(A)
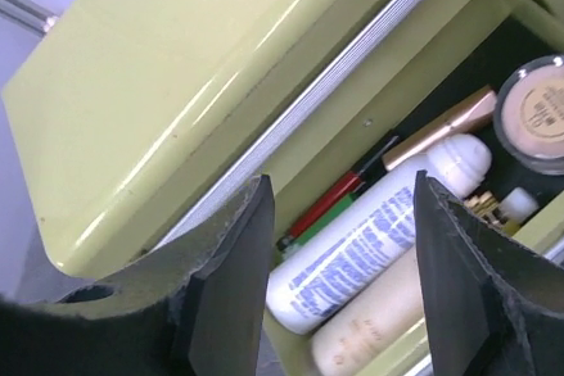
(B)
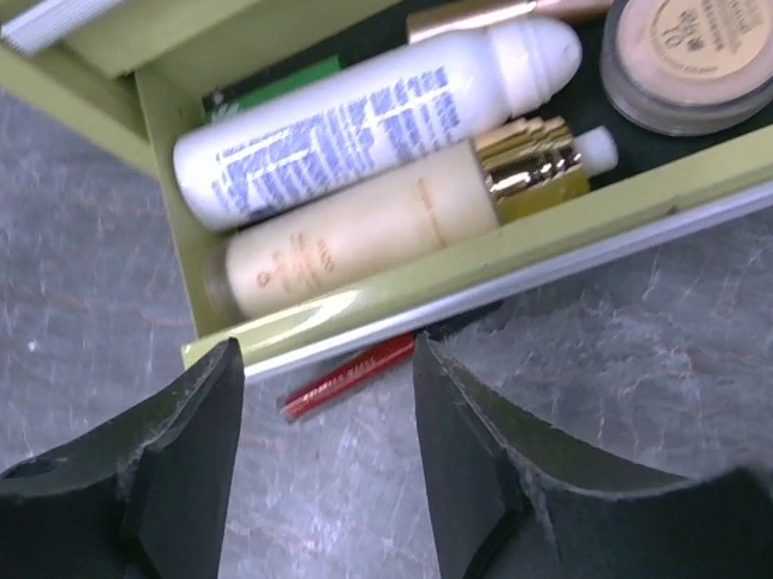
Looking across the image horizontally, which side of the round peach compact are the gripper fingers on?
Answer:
Left.
